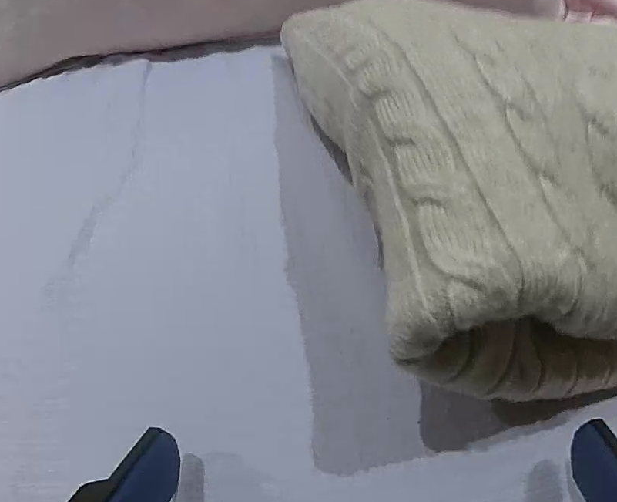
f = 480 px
### Camera-to-point at (x=61, y=267) range? Use inches. Round it.
6

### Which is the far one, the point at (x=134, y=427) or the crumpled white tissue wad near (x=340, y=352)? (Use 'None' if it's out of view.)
None

